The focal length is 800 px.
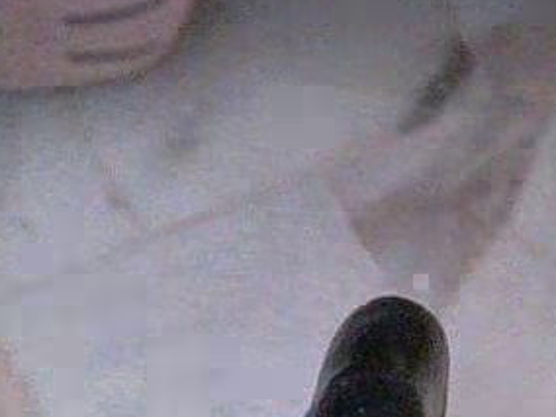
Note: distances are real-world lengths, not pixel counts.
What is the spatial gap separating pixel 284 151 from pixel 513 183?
0.638 feet

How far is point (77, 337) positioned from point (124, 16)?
0.255 metres

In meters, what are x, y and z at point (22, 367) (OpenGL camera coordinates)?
(-0.203, -0.129, -0.662)

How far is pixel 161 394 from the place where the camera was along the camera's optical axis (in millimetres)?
644

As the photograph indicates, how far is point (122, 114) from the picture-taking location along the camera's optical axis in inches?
27.48

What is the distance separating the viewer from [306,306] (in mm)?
647

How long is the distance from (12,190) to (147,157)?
113 millimetres

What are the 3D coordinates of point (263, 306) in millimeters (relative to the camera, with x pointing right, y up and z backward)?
(-11, -81, -651)

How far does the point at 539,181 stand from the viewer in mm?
651

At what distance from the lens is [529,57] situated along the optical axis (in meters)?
0.677

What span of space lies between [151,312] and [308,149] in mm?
186

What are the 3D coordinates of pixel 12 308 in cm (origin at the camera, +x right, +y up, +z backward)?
(-21.2, -8.3, -67.3)

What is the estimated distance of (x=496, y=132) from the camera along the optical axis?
0.664 metres

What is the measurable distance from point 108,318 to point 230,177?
0.497 feet

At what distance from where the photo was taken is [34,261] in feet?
2.229

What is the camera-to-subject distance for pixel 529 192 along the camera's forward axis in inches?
25.57

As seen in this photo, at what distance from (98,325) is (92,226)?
0.271 ft

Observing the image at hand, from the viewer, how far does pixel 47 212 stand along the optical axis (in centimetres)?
68.7
